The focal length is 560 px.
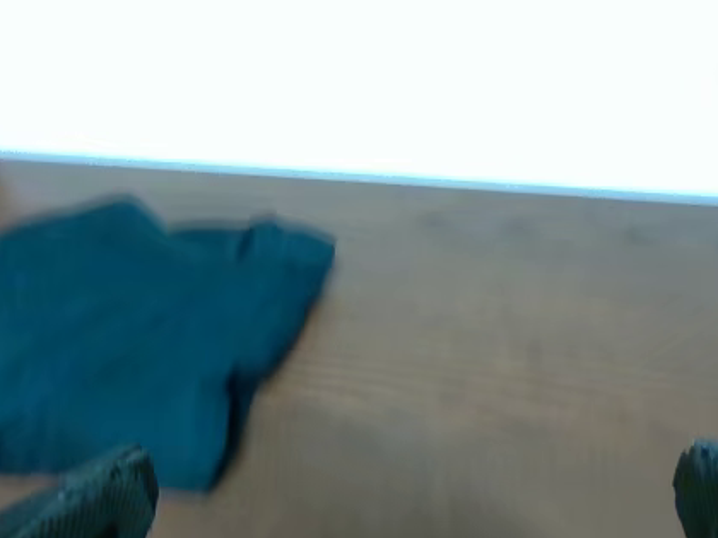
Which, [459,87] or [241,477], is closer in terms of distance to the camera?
[241,477]

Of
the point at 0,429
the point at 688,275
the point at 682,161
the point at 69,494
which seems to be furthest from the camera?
the point at 682,161

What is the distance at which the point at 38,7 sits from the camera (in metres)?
0.60

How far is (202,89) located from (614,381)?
50.5cm

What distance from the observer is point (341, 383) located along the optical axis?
0.36 m

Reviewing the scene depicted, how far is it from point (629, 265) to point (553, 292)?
0.296 ft

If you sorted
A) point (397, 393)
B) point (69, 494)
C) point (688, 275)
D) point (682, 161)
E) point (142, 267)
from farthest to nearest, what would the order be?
point (682, 161)
point (688, 275)
point (142, 267)
point (397, 393)
point (69, 494)

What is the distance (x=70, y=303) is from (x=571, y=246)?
15.63 inches

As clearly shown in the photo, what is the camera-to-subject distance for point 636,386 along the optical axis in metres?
0.34

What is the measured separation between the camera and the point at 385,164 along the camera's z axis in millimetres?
624

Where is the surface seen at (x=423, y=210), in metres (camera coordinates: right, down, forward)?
(0.065, -0.058, 0.555)

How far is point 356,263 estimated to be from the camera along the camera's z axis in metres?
0.48

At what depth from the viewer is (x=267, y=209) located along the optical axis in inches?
22.17

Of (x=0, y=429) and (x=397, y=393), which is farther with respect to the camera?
(x=397, y=393)

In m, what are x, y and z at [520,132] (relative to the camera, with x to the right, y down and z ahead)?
(0.172, -0.145, 0.576)

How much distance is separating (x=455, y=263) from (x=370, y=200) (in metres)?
0.14

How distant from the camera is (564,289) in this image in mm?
439

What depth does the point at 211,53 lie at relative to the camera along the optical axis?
0.59 metres

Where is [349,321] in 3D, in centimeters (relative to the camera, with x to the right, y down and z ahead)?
(-0.6, 3.9, 41.1)

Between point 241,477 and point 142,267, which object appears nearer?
point 241,477

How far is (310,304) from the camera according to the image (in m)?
0.41

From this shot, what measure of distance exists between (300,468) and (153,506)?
0.22m

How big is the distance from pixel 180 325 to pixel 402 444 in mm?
148
